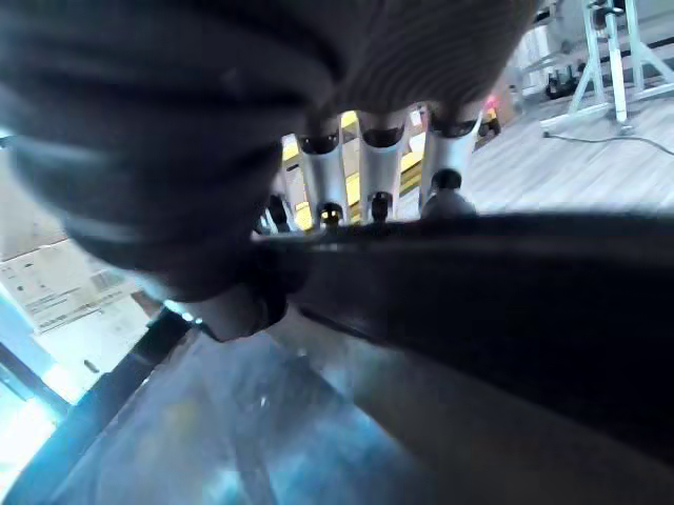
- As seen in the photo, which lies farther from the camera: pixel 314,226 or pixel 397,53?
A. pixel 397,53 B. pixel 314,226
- B.
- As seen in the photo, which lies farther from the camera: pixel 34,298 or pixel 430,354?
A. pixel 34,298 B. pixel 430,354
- A.
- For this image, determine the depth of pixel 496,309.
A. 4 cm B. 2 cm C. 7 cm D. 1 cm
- C.
